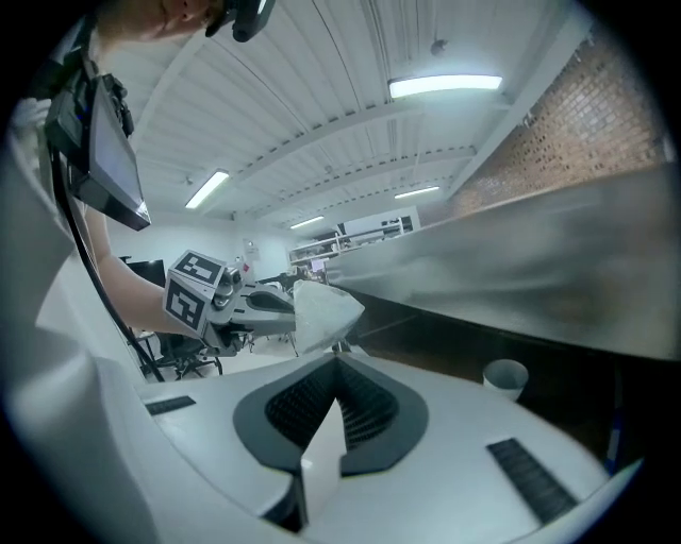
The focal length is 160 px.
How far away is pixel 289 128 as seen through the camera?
1.588 meters

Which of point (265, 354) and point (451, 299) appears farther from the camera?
point (265, 354)

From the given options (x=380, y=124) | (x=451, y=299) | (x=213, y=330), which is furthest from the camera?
(x=380, y=124)

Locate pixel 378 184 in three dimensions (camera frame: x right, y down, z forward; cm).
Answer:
(90.8, -204.3, 344.8)

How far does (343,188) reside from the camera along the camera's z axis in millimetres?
3413

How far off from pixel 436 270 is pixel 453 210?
4619mm

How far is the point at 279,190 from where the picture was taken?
3.110 m

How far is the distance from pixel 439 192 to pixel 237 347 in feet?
15.393

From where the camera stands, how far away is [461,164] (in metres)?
2.553

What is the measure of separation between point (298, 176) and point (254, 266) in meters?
2.312

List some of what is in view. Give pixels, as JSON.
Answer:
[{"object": "white cup", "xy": [505, 376]}, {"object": "packet", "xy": [322, 310]}]

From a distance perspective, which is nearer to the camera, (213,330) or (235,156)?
(213,330)

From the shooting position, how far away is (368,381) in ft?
0.243

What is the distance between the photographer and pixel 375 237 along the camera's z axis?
370.5cm

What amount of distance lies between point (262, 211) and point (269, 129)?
252.0 cm

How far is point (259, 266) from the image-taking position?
147.22 inches

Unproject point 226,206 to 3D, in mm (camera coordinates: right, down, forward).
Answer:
(-2597, -1472, 3070)

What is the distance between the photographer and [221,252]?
314.8 cm
